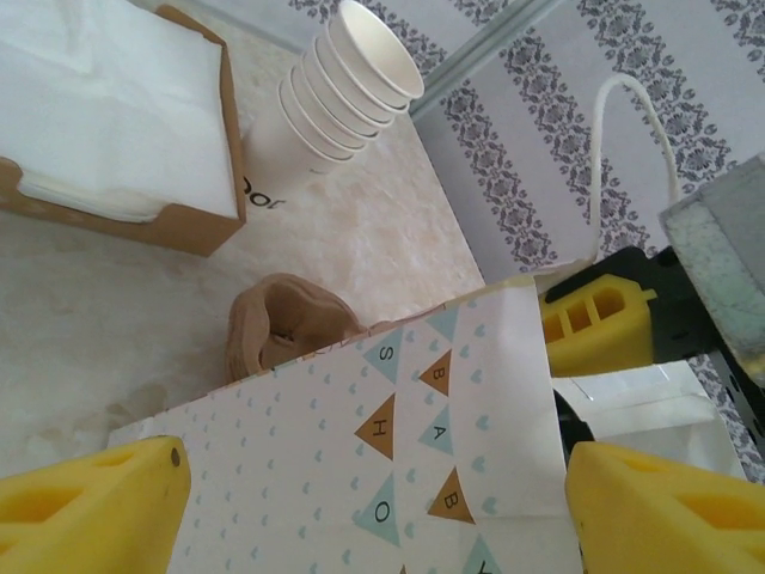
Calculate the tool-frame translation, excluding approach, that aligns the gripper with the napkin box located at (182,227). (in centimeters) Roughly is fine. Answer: 15 to the left and 4 down
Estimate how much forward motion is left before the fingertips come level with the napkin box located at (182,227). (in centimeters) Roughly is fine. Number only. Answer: 26
